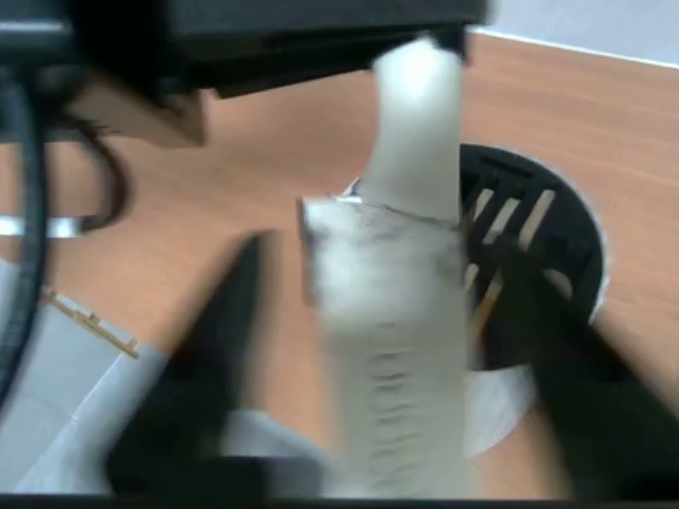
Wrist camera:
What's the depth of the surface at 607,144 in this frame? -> 55 cm
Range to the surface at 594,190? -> 51 cm
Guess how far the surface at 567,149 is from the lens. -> 55 cm
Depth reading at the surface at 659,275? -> 44 cm
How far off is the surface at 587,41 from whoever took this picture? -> 59 cm
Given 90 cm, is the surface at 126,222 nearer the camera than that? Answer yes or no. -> yes
